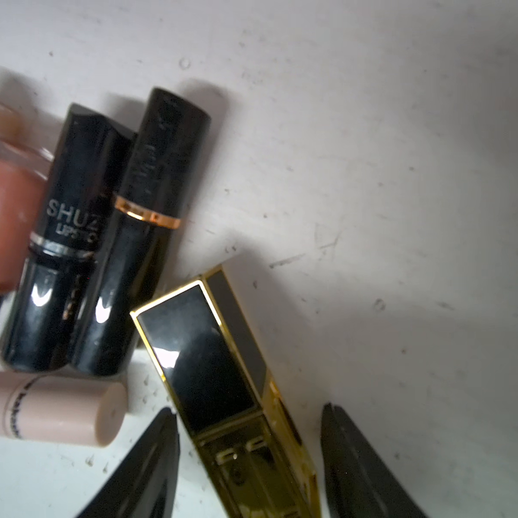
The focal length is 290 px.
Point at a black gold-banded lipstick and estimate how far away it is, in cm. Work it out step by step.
Pixel: (144, 220)
Opposite edges: (94, 375), (183, 99)
Span in the image = √((183 - 94)² + (375 - 99)²) = 290 px
Actual span ≈ 7.8 cm
Distance = focal length × actual span / span in the image = 290 × 7.8 / 290 = 7.8 cm
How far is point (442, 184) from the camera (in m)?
0.09
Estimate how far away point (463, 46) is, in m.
0.08
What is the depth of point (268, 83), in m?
0.09
